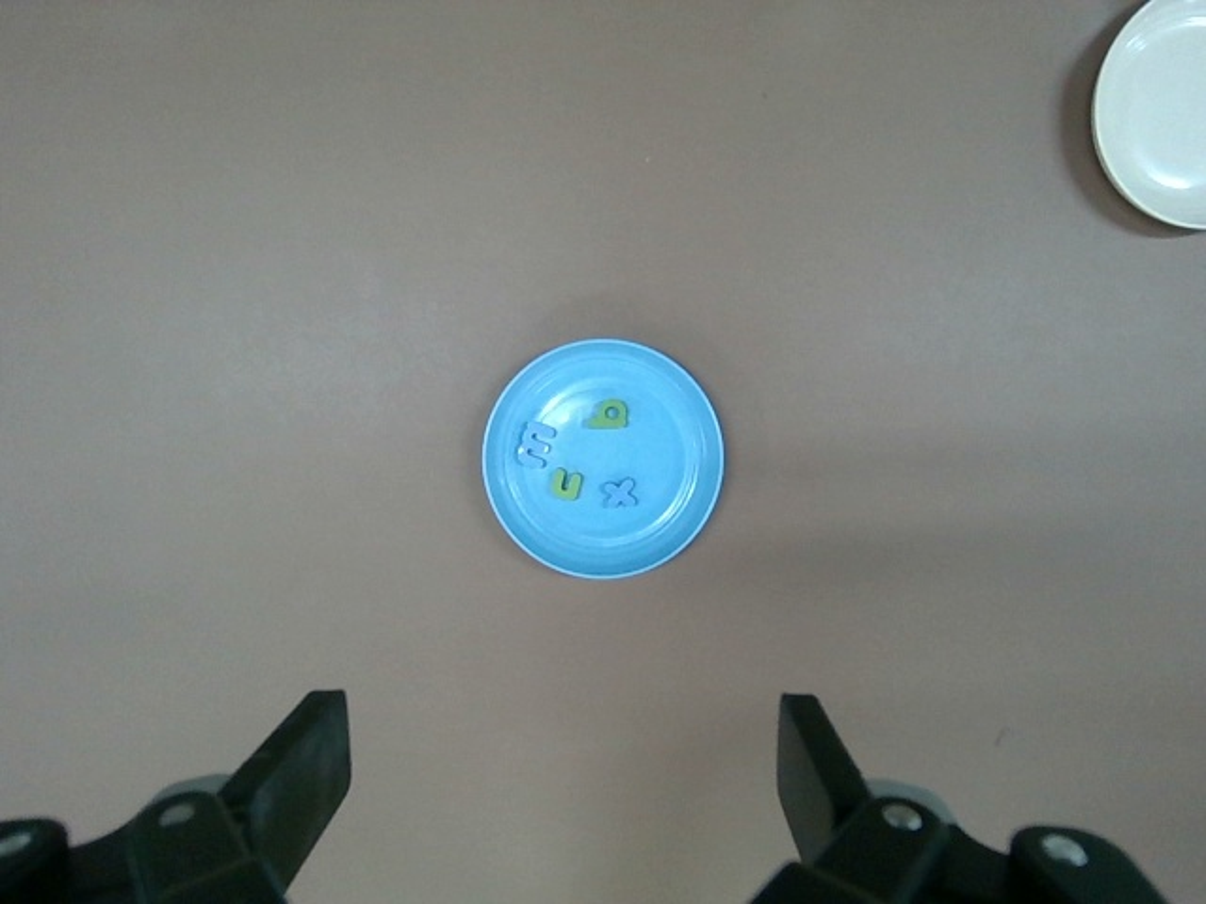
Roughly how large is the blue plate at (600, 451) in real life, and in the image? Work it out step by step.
Actual size ≈ 19.9 cm
Edges: (483, 458), (722, 458)
Apparent size = 722 - 483 = 239 px
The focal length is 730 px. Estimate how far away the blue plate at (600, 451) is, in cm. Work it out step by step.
Depth = focal length * actual size / apparent size = 730 * 19.9 / 239 = 60.8 cm
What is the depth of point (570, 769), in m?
0.65
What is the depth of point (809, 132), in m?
0.61
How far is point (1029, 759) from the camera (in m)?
0.66
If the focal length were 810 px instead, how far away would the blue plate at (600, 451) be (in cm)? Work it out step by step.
Depth = focal length * actual size / apparent size = 810 * 19.9 / 239 = 67.4 cm
